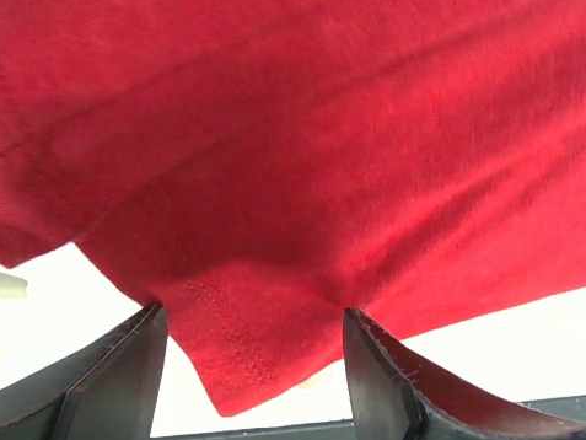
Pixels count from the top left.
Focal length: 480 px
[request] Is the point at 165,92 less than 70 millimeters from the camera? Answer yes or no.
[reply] No
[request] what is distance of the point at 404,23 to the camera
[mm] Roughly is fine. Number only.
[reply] 108
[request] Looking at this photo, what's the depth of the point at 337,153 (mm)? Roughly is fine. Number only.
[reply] 124
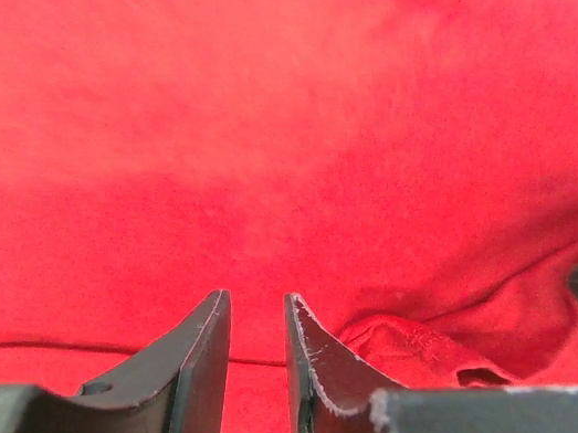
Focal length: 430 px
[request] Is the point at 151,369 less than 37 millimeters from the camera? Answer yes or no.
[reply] No
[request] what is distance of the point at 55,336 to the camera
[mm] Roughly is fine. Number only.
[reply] 201
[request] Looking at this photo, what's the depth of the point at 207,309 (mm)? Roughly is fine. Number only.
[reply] 123
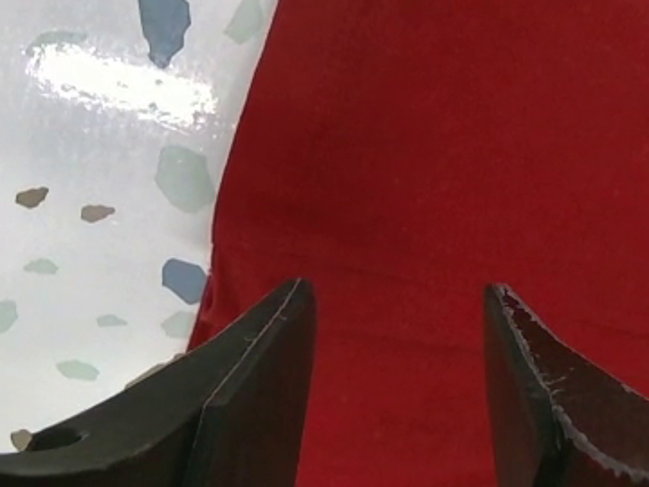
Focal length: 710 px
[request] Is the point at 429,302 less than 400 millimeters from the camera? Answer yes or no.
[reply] Yes
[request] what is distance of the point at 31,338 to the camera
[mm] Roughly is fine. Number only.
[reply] 219
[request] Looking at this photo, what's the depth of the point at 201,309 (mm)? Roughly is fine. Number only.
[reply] 214
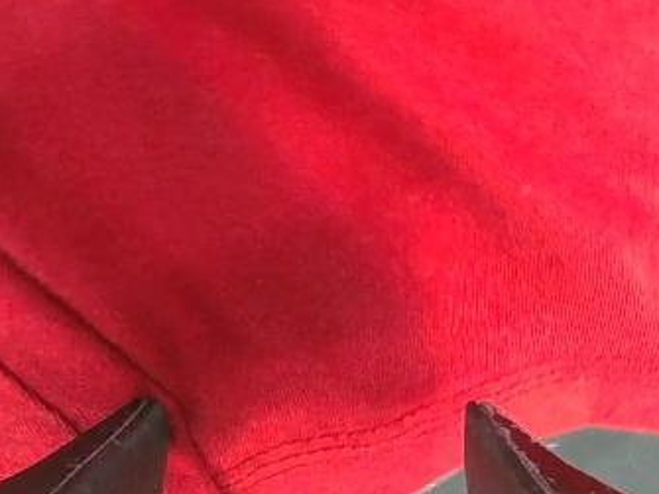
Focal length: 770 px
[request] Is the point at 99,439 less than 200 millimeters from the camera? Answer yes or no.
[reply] Yes
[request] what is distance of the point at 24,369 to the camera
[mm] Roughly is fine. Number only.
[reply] 132
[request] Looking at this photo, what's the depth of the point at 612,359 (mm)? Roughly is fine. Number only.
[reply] 156
